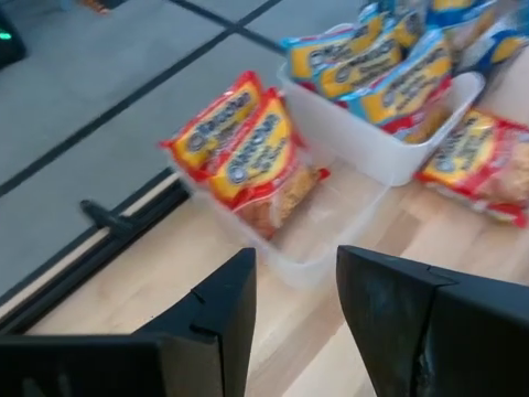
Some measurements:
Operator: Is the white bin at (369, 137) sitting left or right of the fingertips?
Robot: right
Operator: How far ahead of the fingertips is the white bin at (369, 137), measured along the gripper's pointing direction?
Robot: roughly 0.276 metres
